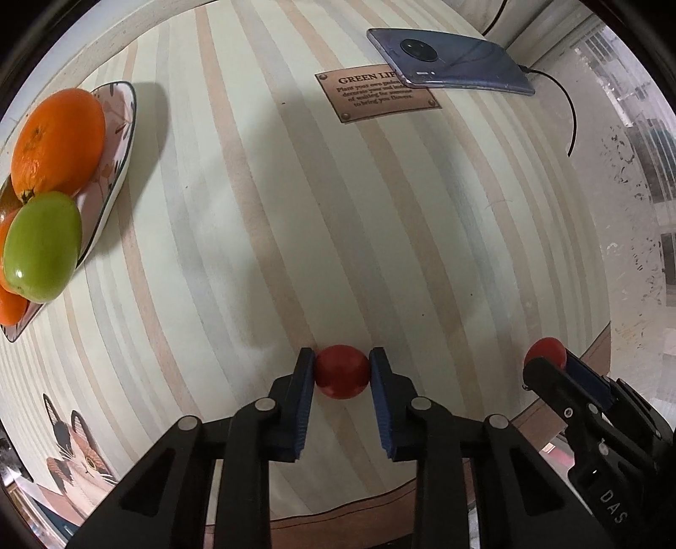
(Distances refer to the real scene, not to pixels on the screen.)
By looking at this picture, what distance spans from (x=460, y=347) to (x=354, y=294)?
0.239 ft

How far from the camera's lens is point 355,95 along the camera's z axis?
13.4 cm

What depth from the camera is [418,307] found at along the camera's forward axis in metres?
0.138

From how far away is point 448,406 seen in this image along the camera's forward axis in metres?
0.141

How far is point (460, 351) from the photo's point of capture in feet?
0.463

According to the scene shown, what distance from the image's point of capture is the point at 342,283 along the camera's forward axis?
0.438 feet

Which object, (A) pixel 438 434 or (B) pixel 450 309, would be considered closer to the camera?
(A) pixel 438 434

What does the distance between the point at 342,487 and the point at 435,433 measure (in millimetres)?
118

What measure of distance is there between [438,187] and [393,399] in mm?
121

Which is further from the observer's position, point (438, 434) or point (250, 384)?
point (250, 384)

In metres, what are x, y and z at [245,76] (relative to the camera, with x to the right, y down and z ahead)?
(-0.065, -0.146, 0.126)

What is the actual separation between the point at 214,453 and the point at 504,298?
174 millimetres

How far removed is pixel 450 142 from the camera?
140 mm

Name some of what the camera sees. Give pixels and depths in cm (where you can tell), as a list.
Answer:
- brown label (376, 94): 13.5 cm
- green fruit (42, 247)
- small red fruit (341, 371): 11.1 cm
- striped tablecloth (262, 219): 12.9 cm
- black cable (574, 118)
- blue phone (449, 61)

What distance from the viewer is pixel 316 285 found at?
132 mm

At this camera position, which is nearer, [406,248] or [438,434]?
[438,434]

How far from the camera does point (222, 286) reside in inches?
5.00

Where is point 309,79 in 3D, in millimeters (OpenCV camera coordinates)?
(-20, -138, 130)
